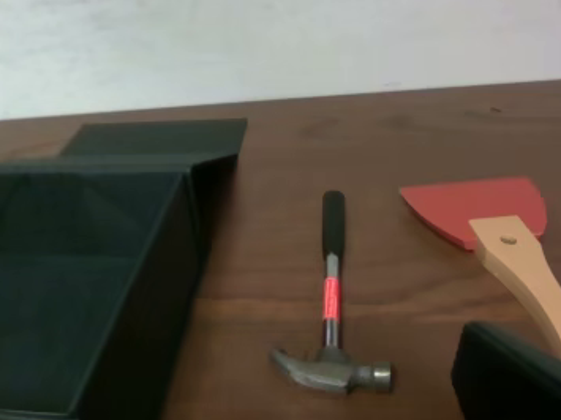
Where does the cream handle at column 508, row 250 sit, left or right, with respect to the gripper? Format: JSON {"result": "right"}
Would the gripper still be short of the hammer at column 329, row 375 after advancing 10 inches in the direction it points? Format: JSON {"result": false}
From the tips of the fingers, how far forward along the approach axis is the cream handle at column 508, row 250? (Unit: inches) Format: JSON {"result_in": 8.0}
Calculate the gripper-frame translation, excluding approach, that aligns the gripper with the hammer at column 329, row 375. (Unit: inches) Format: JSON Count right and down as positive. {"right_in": 2.5, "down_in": 5.3}
